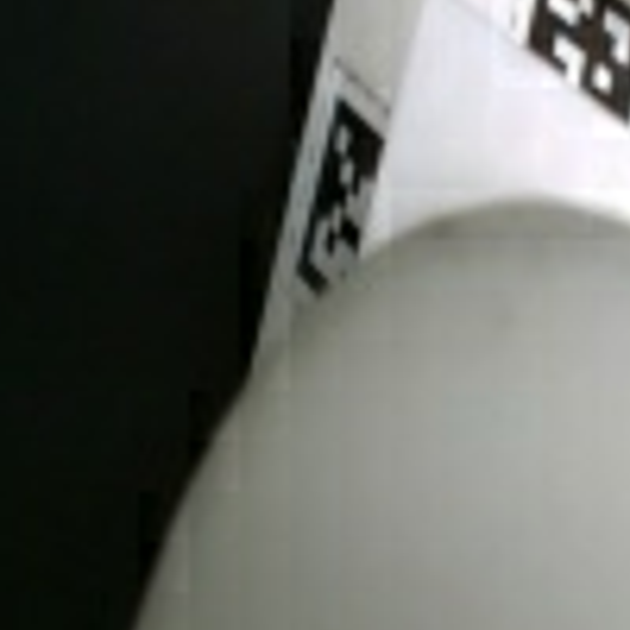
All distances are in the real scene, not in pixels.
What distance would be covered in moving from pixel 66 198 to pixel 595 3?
103mm

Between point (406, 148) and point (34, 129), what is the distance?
3.68 inches

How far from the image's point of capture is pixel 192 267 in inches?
7.83

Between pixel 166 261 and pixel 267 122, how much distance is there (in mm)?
25

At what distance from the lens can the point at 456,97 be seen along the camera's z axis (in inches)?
5.19

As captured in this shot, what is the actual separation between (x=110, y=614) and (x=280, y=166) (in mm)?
62

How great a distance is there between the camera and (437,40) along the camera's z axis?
5.19 inches

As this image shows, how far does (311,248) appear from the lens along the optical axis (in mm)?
190

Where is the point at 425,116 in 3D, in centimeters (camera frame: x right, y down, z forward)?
(1.5, -1.5, 13.3)

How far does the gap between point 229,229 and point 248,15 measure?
0.024m

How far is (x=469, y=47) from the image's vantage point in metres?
0.131

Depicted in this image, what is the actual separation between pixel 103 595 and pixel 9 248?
43 mm

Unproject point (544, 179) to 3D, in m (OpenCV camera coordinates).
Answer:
(0.031, -0.010, 0.131)

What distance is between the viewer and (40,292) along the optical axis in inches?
8.01

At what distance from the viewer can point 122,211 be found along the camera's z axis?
0.655 feet

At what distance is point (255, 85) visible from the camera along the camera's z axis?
7.63 inches

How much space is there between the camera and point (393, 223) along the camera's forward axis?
0.135m

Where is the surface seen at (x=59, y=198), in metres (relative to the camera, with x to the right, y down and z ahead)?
(-0.049, -0.013, 0.201)
